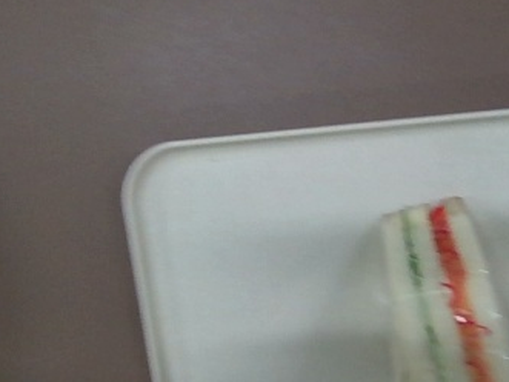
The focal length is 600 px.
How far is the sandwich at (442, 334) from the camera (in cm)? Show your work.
Physical span ≈ 6.2 cm
Opposite edges: (390, 341), (506, 327)
Span in pixels = √((506 - 390)² + (341 - 327)²) = 117 px
Distance from the camera = focal length × physical span / span in pixels = 600 × 6.2 / 117 = 31.8 cm
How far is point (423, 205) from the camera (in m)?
0.351
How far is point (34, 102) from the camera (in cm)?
34.4
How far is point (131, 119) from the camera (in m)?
0.345
